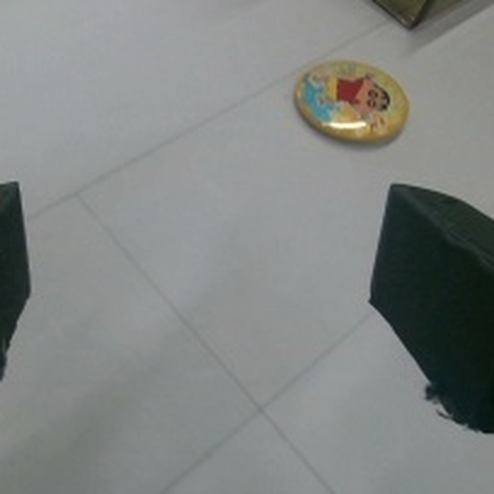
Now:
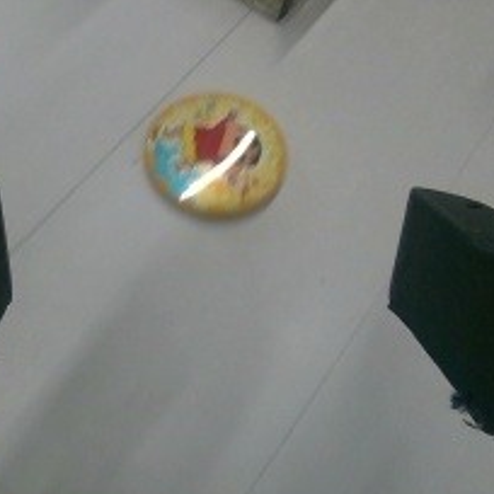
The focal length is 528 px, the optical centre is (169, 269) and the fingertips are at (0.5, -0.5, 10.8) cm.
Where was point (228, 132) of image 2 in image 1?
[365, 86]
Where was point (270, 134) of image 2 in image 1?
[397, 93]
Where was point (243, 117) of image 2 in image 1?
[377, 79]
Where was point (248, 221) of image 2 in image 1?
[371, 151]
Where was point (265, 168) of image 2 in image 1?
[391, 114]
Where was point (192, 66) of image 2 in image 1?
[338, 45]
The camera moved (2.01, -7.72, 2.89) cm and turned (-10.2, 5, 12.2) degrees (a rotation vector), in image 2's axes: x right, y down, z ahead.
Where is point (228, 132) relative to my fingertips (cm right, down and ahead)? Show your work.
In image 1: (365, 86)
Lens distortion: small
With the camera's turn undone = (365, 86) rotated by (10.2, -5, -12.2) degrees = (274, -57)
Shift in y = -57 - 132 = -189 px
Pixels from centre = -57 - 269 = -326 px
Depth = (focal length * move down - pixels from centre * move ahead) / shift = (528 * (-7.72) - (-326) * 2.89) / (-189) = (-4076.16 - (-942.14)) / (-189) = -3134.02 / (-189) = 16.6 cm
Right of the camera = (x - centre x) * depth / focal length = (228 - 169) * 16.6 / 528 = 1.9 cm
Down from the camera = (y - centre y) * depth / focal length = (132 - 269) * 16.6 / 528 = -4.3 cm
From the fingertips = (right, down, depth) - fingertips = (1.9, -4.3, 16.6) - (0.5, -0.5, 10.8) = (1.4, -3.8, 5.8) cm
Is that point where the fingertips would close? no
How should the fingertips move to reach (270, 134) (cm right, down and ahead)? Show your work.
In image 1: (397, 93)
Lens distortion: small
With the camera's turn undone = (397, 93) rotated by (10.2, -5, -12.2) degrees = (307, -55)
Shift in y = -55 - 134 = -189 px
Pixels from centre = -55 - 269 = -324 px
Depth = (focal length * move down - pixels from centre * move ahead) / shift = (528 * (-7.72) - (-324) * 2.89) / (-189) = (-4076.16 - (-936.36)) / (-189) = -3139.8 / (-189) = 16.6 cm
Right of the camera = (x - centre x) * depth / focal length = (270 - 169) * 16.6 / 528 = 3.2 cm
Down from the camera = (y - centre y) * depth / focal length = (134 - 269) * 16.6 / 528 = -4.2 cm
From the fingertips = (right, down, depth) - fingertips = (3.2, -4.2, 16.6) - (0.5, -0.5, 10.8) = (2.7, -3.7, 5.8) cm
Is that point where the fingertips would close? no
